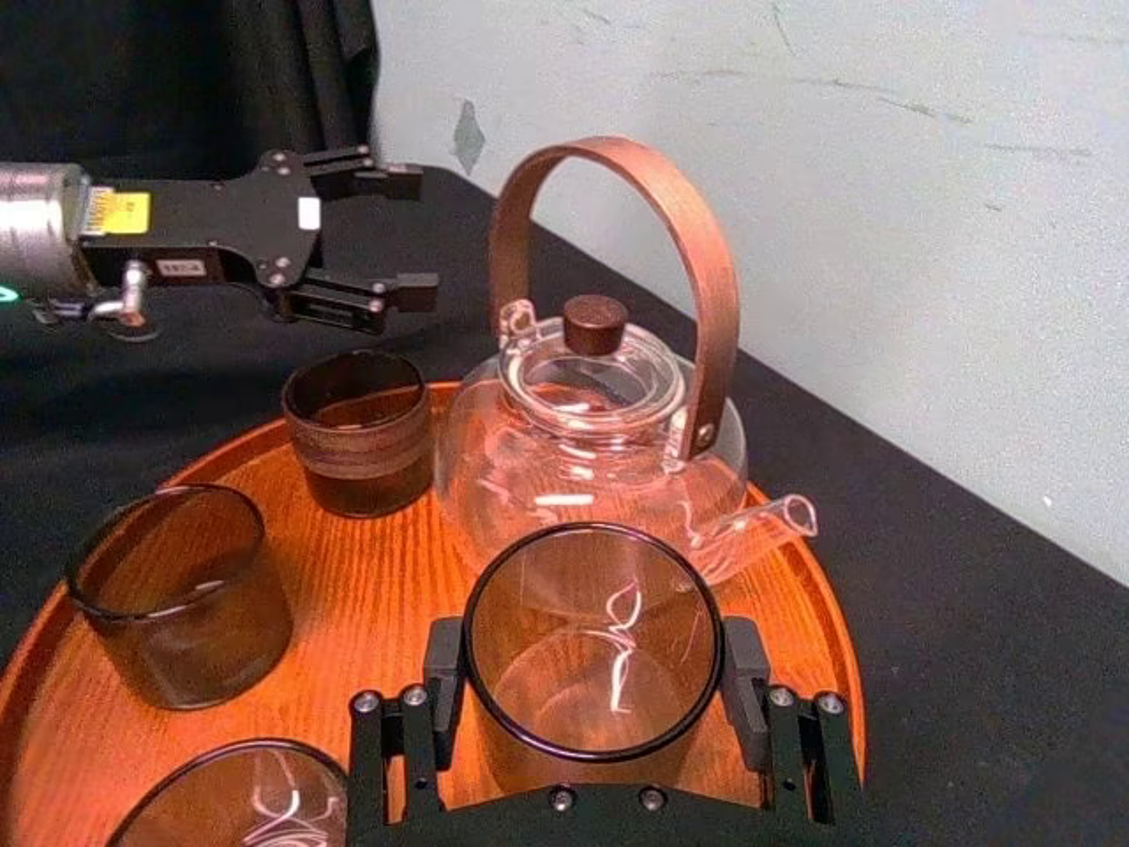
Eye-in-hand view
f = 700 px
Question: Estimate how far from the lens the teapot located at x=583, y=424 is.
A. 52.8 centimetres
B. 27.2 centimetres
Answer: B

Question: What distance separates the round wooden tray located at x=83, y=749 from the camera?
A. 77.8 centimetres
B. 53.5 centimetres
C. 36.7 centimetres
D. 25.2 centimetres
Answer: D

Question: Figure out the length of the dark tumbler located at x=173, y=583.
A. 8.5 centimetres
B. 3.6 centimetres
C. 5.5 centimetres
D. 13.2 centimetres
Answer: A

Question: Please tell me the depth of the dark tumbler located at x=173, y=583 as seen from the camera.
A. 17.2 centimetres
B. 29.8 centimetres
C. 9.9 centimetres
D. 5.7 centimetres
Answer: B

